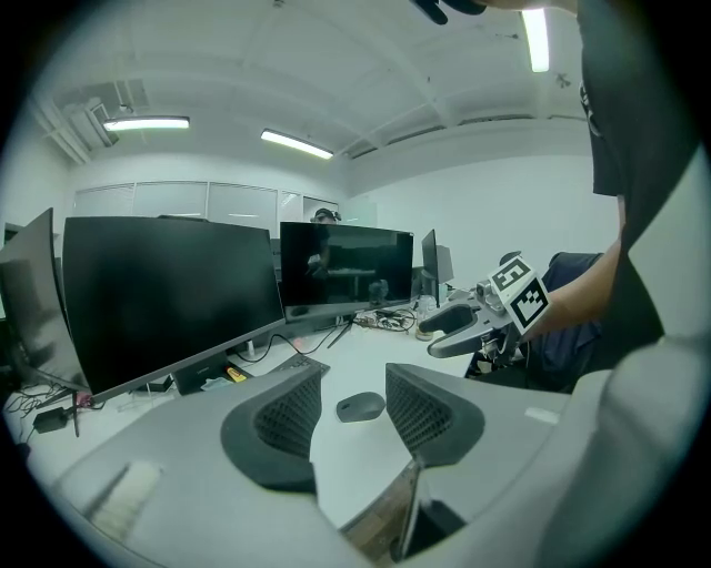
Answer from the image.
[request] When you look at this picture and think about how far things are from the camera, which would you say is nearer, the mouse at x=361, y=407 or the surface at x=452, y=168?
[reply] The mouse at x=361, y=407 is in front.
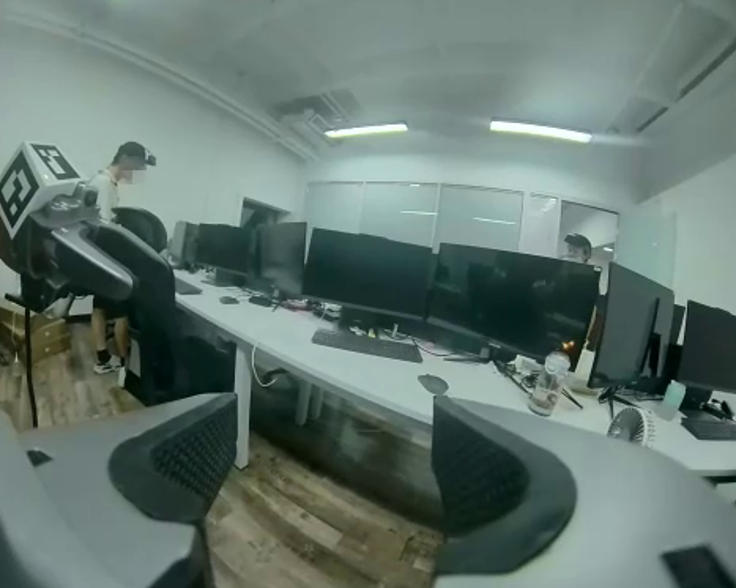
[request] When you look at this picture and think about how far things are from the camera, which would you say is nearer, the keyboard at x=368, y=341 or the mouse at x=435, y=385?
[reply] The mouse is in front.
